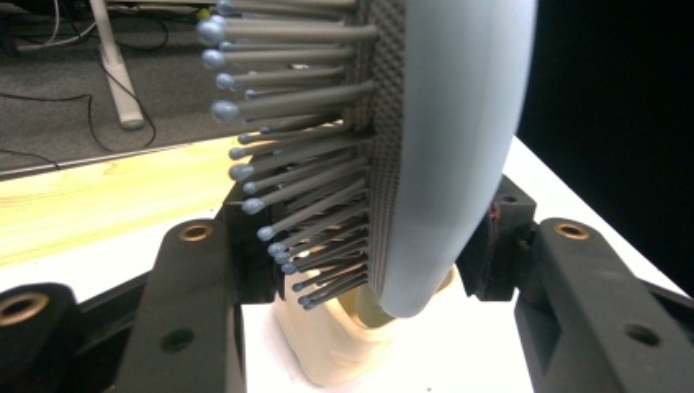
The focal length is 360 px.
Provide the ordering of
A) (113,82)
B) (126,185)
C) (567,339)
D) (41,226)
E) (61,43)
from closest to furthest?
(567,339)
(41,226)
(126,185)
(113,82)
(61,43)

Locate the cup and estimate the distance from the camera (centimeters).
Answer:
(342, 347), 17.1 centimeters

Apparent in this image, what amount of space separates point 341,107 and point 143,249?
25.9 centimetres

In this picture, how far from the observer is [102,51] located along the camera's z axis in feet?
4.377

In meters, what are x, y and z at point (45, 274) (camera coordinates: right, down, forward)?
(-0.206, 0.053, 0.240)

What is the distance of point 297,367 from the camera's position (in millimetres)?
242

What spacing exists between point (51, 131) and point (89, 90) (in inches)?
8.96

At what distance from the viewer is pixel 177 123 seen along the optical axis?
50.22 inches

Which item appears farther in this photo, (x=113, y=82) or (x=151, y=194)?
(x=113, y=82)

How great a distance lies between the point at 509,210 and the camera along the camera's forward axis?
0.277 feet

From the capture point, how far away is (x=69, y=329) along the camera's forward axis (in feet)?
0.197

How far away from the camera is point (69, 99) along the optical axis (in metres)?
1.222

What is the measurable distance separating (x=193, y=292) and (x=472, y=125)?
0.053 metres

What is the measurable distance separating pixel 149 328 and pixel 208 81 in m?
1.597

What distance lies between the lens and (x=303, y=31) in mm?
60

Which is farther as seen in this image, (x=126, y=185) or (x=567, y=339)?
(x=126, y=185)

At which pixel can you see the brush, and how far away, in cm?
(446,148), 5.3 cm

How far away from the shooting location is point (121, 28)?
1544 millimetres

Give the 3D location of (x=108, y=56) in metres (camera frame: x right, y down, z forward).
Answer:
(-0.887, -0.522, 1.309)
